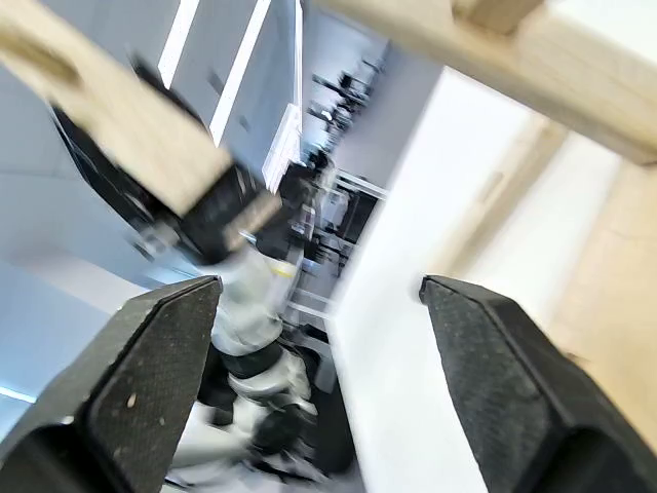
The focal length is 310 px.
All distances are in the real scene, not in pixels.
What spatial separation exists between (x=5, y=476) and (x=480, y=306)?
0.099 metres

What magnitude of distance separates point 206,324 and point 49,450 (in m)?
0.042

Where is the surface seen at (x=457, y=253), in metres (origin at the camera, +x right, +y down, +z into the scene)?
(0.129, -0.013, 0.302)

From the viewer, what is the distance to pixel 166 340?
72 mm

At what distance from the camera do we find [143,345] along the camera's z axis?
0.065m

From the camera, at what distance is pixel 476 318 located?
0.070m

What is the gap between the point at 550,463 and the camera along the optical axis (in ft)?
0.198

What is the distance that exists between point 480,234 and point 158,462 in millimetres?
294

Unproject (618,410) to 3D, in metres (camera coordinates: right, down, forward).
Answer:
(0.049, 0.024, 0.051)

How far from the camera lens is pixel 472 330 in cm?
7.2

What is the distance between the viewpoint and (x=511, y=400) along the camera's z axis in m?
0.061

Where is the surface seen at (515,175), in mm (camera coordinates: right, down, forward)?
(164, -78, 267)

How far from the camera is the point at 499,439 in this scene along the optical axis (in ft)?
0.213

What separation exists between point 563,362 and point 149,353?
81 mm

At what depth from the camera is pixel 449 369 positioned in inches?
3.37

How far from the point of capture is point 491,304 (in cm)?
6.8

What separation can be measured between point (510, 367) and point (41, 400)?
9.3 centimetres
